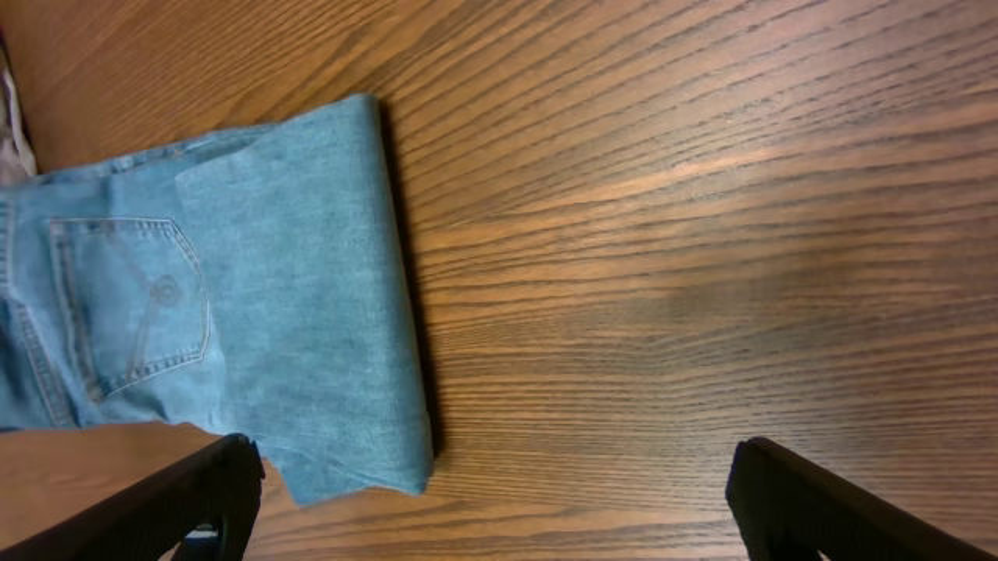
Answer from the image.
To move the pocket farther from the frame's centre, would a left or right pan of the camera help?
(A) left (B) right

B

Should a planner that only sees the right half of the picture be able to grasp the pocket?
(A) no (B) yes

A

